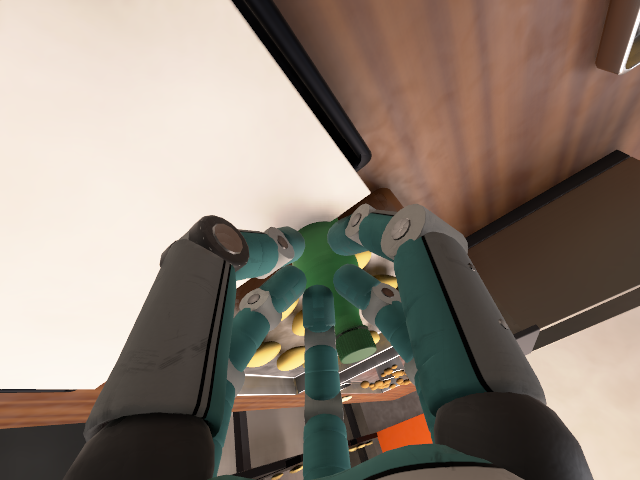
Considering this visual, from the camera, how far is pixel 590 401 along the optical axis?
2336 millimetres

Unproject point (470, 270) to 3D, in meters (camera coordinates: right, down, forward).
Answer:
(0.034, 0.007, 0.058)

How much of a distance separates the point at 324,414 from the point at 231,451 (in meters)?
2.333

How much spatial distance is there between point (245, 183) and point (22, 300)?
0.233 metres

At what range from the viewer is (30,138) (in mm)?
150

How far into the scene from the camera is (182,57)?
0.470ft

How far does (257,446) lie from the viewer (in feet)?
6.660

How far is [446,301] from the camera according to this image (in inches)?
2.02

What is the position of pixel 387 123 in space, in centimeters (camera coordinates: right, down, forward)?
(7.0, -12.1, 26.8)

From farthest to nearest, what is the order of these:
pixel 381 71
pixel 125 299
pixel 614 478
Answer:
pixel 614 478 → pixel 125 299 → pixel 381 71

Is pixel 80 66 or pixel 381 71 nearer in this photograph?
pixel 80 66

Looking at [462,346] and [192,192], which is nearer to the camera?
[462,346]

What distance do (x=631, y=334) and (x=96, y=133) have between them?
12.575 ft

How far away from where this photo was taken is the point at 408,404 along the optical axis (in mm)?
2375

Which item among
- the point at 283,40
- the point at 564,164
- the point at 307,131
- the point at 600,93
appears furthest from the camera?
the point at 564,164

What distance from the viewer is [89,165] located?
0.556 ft

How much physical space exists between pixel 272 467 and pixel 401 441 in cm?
144.1

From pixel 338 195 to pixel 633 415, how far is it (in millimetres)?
3588

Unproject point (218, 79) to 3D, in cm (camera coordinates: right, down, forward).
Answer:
(-6.1, -9.6, 15.5)

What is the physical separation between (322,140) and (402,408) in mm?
2829

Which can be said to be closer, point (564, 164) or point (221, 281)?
point (221, 281)

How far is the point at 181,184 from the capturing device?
197 millimetres

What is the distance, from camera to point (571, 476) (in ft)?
0.102
